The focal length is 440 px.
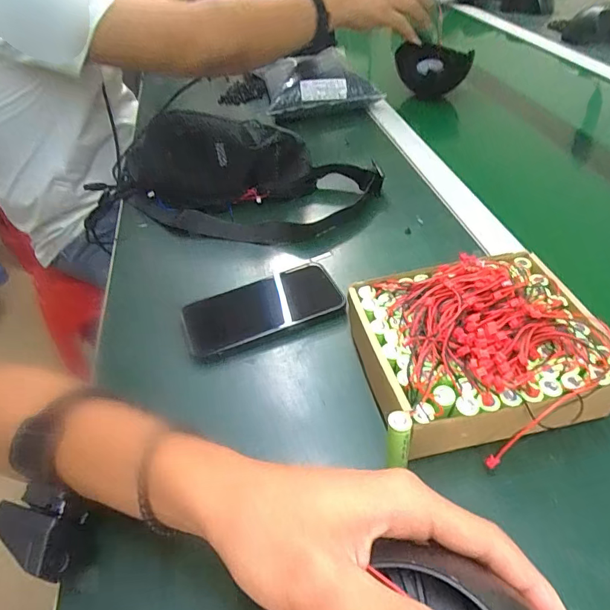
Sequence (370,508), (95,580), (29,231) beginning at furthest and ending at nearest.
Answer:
(29,231), (95,580), (370,508)

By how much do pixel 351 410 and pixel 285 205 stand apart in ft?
0.976

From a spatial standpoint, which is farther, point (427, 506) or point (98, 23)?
point (98, 23)

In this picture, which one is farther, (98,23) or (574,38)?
(574,38)

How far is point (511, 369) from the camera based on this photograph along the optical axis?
285 mm

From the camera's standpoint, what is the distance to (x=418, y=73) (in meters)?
0.784

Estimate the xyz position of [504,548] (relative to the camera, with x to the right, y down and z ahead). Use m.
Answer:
(0.086, 0.105, 0.191)

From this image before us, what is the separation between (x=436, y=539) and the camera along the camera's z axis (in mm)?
193

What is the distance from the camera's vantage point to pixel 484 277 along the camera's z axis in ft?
1.078

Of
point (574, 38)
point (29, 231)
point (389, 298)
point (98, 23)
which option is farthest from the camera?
point (574, 38)

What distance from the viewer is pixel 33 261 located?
5.911 ft

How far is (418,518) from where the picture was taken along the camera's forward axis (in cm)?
18.9

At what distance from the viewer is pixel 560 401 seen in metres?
0.279

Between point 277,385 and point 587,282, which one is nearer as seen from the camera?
point 277,385

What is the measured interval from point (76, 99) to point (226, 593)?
0.702m

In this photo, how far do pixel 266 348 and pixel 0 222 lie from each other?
194.0 cm

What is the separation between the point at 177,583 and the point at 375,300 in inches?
9.29

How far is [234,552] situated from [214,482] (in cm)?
3.3

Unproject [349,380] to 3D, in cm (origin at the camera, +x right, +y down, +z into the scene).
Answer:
(3.6, 6.1, 35.8)

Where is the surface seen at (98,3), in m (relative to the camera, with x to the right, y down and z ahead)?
(-0.328, -0.478, 0.704)

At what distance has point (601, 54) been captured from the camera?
0.916m

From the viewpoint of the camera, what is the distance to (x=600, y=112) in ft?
3.663

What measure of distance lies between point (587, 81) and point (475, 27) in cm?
33.2
